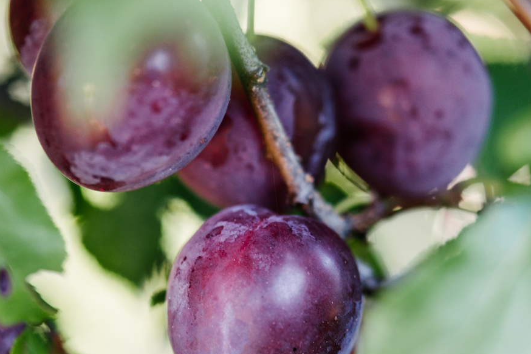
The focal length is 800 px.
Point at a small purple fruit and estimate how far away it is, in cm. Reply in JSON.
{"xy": [139, 108], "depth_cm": 14.7}
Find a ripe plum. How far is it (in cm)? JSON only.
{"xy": [262, 309], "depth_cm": 15.5}
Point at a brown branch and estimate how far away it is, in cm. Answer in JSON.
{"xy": [263, 101], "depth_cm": 16.2}
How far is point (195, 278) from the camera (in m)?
0.161
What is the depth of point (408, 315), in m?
0.145
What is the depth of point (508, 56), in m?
0.294
